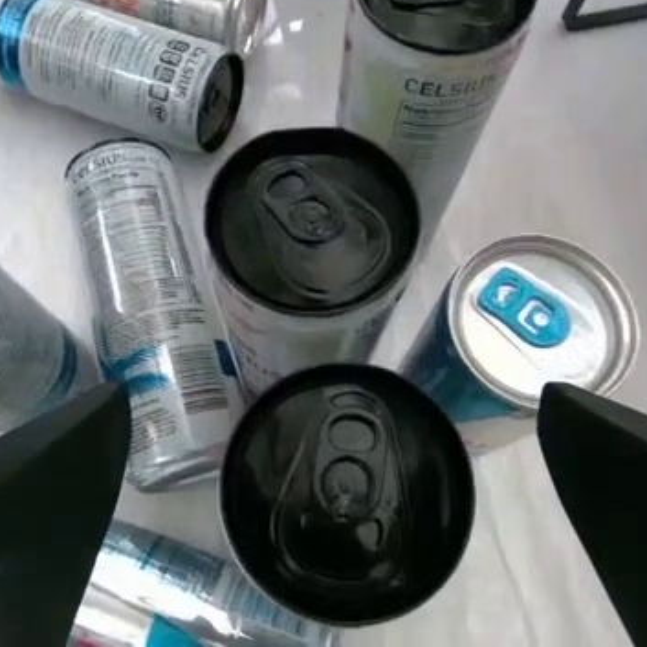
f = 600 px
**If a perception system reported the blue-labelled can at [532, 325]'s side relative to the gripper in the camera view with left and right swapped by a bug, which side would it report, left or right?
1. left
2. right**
1

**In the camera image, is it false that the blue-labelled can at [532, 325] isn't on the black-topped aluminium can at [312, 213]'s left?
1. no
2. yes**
1

